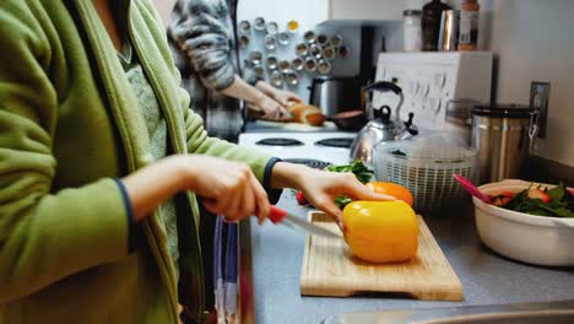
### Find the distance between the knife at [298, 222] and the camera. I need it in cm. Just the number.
104.8

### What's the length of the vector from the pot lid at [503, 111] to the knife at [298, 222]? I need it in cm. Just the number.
66.3

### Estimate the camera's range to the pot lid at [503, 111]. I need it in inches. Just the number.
60.5

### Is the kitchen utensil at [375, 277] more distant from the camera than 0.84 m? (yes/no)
yes

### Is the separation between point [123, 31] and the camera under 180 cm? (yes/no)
yes

